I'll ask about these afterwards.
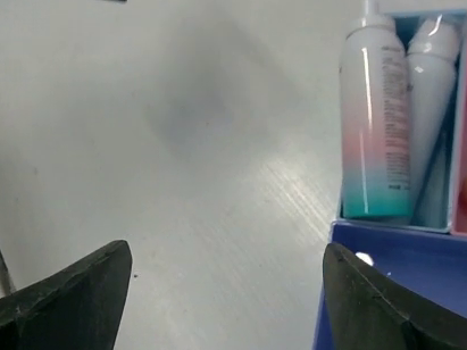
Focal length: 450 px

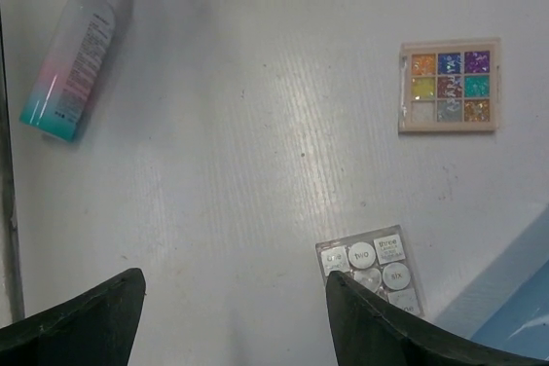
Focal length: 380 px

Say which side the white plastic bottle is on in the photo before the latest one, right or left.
Right
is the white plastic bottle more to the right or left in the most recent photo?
Left
